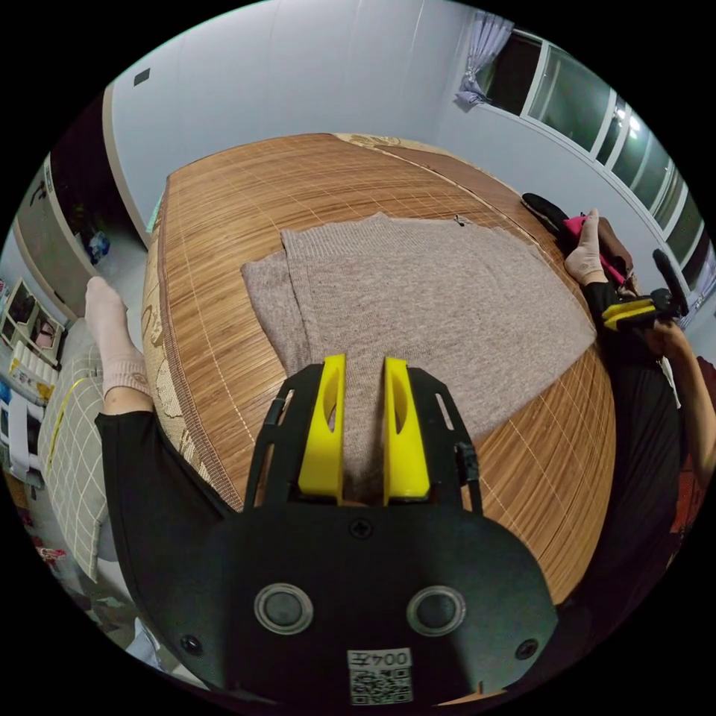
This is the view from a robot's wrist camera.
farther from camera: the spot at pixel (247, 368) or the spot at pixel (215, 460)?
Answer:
The spot at pixel (247, 368)
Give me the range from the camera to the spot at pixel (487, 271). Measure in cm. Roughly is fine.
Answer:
32 cm
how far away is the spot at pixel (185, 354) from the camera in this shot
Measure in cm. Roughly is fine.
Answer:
19 cm
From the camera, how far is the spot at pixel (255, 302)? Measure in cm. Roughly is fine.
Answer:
23 cm
